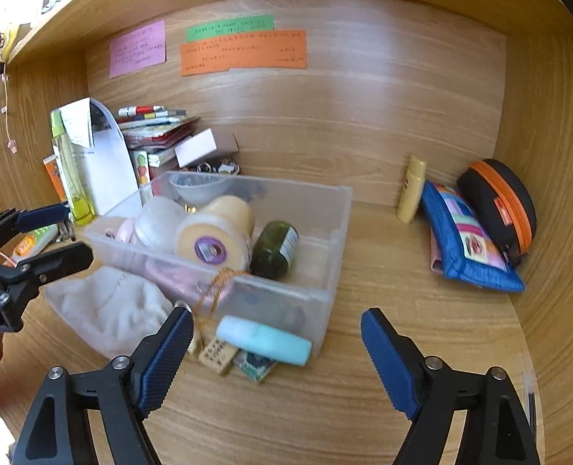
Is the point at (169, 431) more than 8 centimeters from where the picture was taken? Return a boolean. True
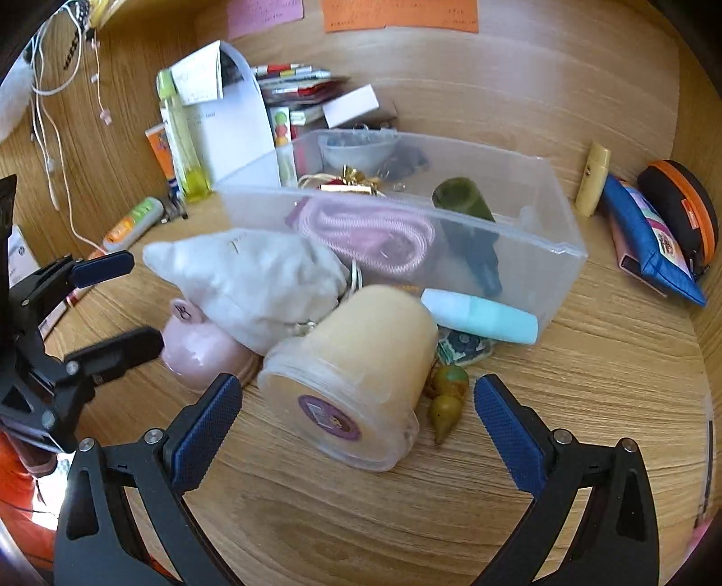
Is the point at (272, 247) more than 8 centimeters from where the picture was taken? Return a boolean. True
